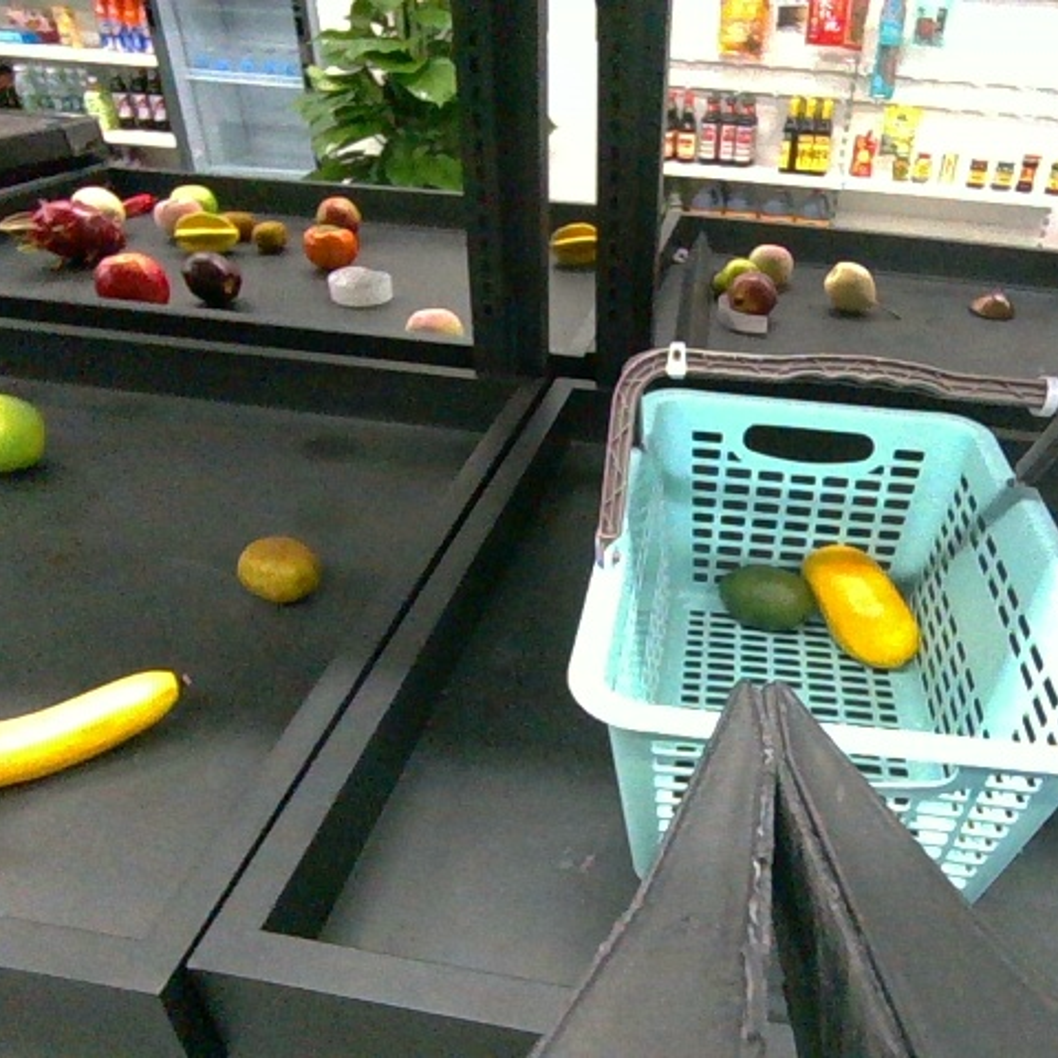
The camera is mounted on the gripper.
In a swap of the yellow banana seen at (14,750) and the yellow fruit seen at (278,567), is the yellow banana seen at (14,750)'s trip across the image toward the right or left?
(a) right
(b) left

(a) right

Would a camera move just long enough to touch the yellow fruit seen at (278,567) be too short to touch the handle seen at (1048,397)?
(a) no
(b) yes

(a) no

If the gripper were lined up over the yellow banana seen at (14,750) but meant to reach the handle seen at (1048,397), which way should it shift in the image, right or left?
(a) left
(b) right

(b) right

To shift a zoomed-in viewing window from the handle seen at (1048,397) over to the yellow fruit seen at (278,567), would the window move left or right?
(a) left
(b) right

(a) left

If the handle seen at (1048,397) and the yellow fruit seen at (278,567) swapped places, would the handle seen at (1048,397) look smaller to the camera afterward?
(a) no
(b) yes

(b) yes

